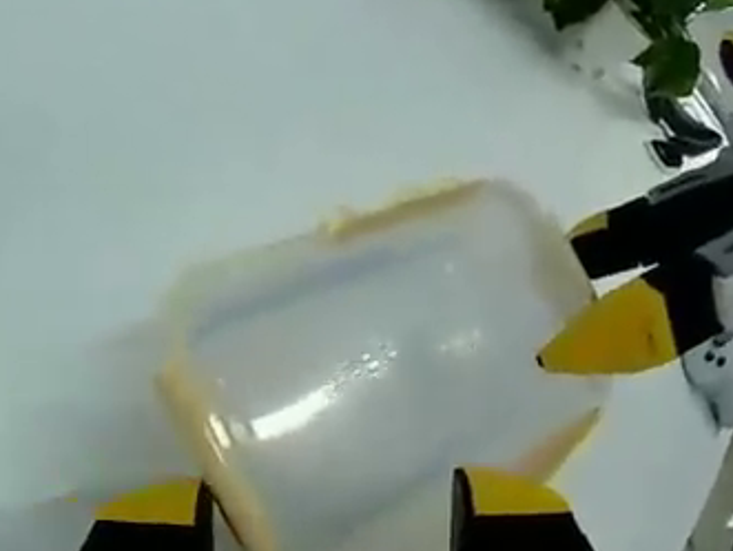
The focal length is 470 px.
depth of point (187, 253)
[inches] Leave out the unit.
7.5
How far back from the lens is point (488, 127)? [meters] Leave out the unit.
0.348
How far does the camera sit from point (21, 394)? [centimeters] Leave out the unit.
13.5
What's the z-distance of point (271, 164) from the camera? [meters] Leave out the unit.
0.232
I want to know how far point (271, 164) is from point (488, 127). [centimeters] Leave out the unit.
19.5
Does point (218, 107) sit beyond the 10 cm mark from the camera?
Yes
